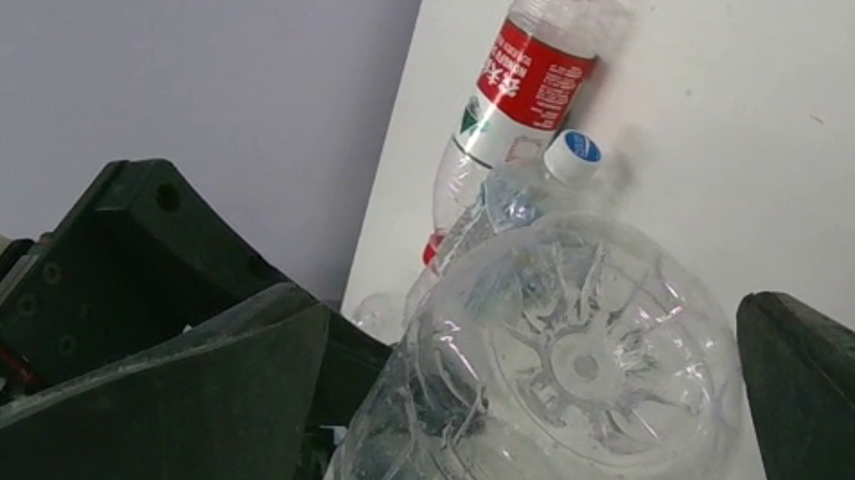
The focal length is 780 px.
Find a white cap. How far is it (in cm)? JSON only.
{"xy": [575, 155], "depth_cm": 44.4}
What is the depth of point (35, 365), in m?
0.178
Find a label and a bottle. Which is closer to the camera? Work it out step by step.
Label: pixel (532, 78), depth ≈ 48.3 cm
Bottle: pixel (543, 437), depth ≈ 13.6 cm
Depths: 13.6 < 48.3
Closer: bottle
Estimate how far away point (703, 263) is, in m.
0.405
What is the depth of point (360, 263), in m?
0.789
